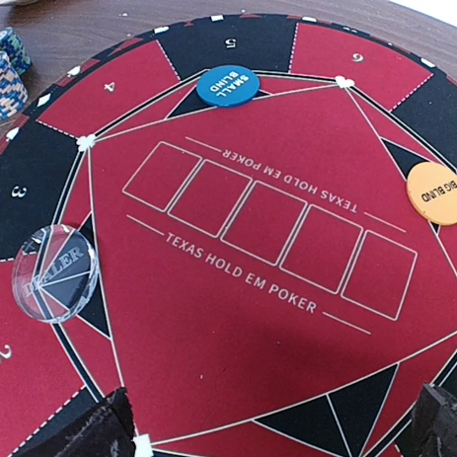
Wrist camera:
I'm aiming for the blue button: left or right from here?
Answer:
Left.
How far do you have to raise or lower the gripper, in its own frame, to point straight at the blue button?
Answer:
9.5 cm up.
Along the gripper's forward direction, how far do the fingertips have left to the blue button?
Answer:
20.1 cm.
